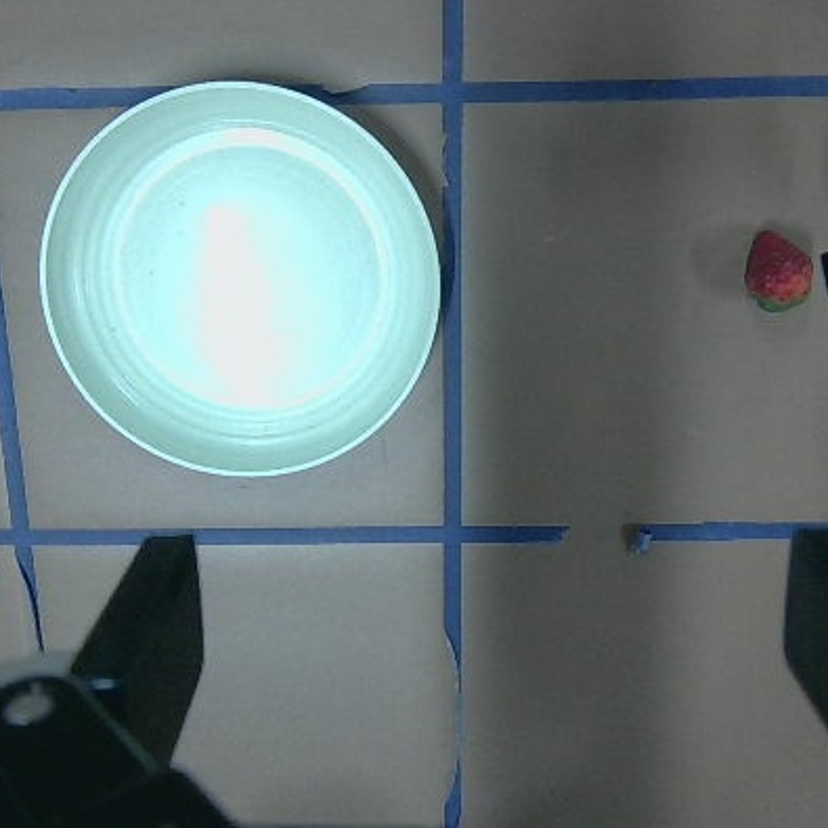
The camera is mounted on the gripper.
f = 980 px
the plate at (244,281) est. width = 7.7 inches
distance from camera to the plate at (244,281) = 19.5 inches
